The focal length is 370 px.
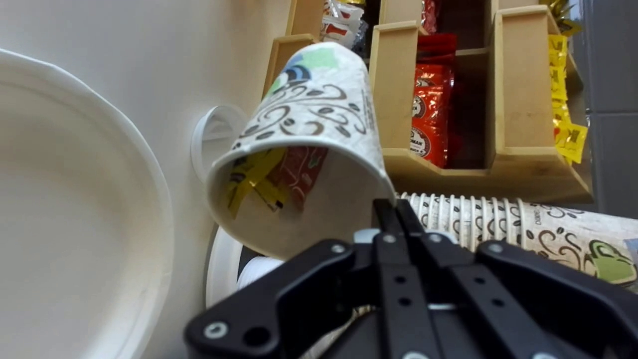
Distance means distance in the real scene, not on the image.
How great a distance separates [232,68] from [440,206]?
25.9 centimetres

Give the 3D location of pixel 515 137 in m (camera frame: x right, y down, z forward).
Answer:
(0.184, -0.041, 0.349)

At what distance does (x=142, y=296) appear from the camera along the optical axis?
26.8cm

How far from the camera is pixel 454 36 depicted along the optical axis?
408mm

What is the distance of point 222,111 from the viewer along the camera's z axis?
35.7 centimetres

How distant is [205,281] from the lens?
355mm

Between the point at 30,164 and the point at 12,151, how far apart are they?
0.011 meters

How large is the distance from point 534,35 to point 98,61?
394 mm

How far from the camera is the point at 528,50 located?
14.61 inches

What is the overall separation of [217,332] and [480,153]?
1.486 ft

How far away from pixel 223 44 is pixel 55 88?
0.664 ft

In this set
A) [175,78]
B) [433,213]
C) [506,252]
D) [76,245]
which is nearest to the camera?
[506,252]

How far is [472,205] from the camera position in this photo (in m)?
0.356

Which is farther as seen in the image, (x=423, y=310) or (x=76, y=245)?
(x=76, y=245)

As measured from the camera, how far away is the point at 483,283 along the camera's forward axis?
0.312 ft

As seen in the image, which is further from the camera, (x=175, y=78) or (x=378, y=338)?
(x=175, y=78)

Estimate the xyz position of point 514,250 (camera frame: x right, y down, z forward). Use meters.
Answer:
(0.062, 0.023, 0.119)

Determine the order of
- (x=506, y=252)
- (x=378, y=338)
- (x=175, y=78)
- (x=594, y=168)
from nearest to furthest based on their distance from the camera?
(x=378, y=338)
(x=506, y=252)
(x=175, y=78)
(x=594, y=168)

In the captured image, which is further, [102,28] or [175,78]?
[175,78]

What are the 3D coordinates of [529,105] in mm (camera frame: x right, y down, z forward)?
(201, -73, 354)

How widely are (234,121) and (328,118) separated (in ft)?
0.800

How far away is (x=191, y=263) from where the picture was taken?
1.096ft

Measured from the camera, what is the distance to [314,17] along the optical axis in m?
0.490
